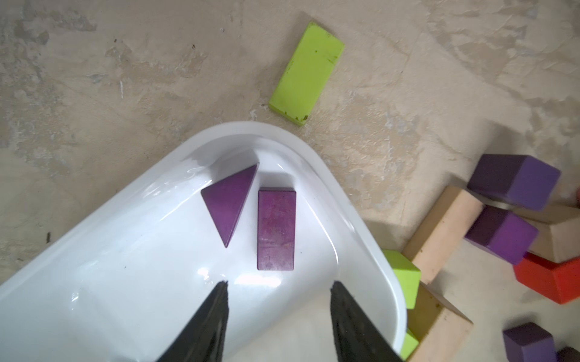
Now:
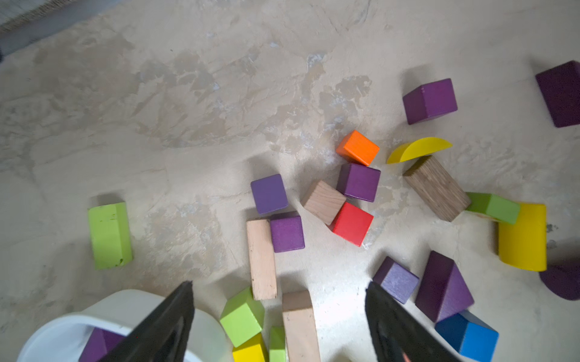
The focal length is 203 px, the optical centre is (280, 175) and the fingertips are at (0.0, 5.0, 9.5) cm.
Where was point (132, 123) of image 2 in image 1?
out of view
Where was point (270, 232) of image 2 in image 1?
[477, 219]
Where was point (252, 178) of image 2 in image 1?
[485, 148]
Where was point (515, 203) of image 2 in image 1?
out of view
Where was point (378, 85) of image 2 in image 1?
out of view
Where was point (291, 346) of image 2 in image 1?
[425, 344]
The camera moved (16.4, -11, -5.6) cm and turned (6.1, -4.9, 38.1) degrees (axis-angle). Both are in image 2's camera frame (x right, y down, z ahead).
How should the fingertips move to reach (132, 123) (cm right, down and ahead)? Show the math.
In image 1: out of view, so can't triangulate
Depth by eye ≈ 21.4 cm
Right of the camera ≈ -15.6 cm
Down from the camera ≈ -5.1 cm
From the fingertips = (right, down, depth) - fingertips = (-15.6, -5.1, 21.4) - (0.0, 5.0, 9.5) = (-15.6, -10.1, 11.9) cm
If I closed now, would that point be between the fingertips? no
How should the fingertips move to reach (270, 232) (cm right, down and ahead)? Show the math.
In image 1: (477, 219)
Lens distortion: small
With the camera's turn undone = (477, 219) rotated by (-6.1, 4.9, -38.1) degrees = (502, 95)
Shift in x = 502 - 270 = 232 px
Pixels from centre = 502 - 280 = 222 px
Depth = (focal length × move right - pixels from centre × move ahead) / shift = (203 × 16.4 - 222 × (-5.6)) / 232 = (3329.2 - (-1243.2)) / 232 = 4572.4 / 232 = 19.7 cm
Right of the camera ≈ -1.0 cm
Down from the camera ≈ 5.1 cm
From the fingertips = (right, down, depth) - fingertips = (-1.0, 5.1, 19.7) - (0.0, 5.0, 9.5) = (-1.0, 0.1, 10.2) cm
If I closed now, would that point be between the fingertips? no
